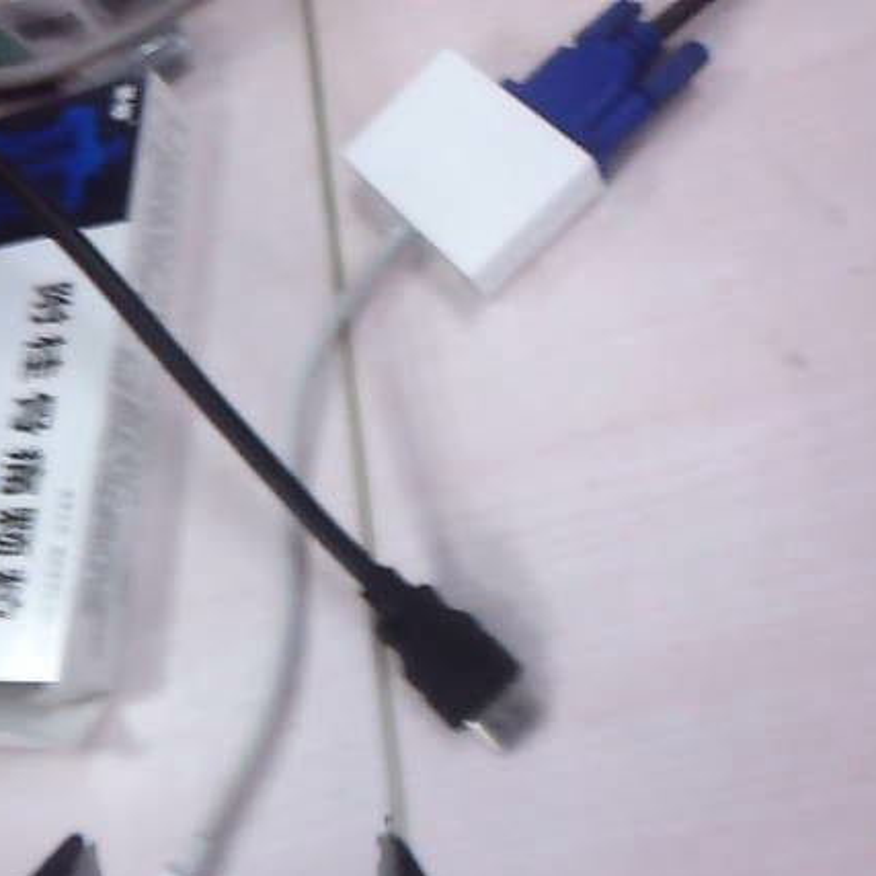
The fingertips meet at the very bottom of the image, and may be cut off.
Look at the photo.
The in-plane displacement between the gripper axis and the blue plug at [608, 83] amounts to 0.07 m right and 0.06 m up.
Ignoring sideways offset, the black plug at [462, 671] is ahead of the fingertips along the gripper's axis by 0.09 m.
Relative to the end effector, the black plug at [462, 671] falls on the right.
The approach-axis offset between the TCP and the blue plug at [608, 83] is 0.18 m.
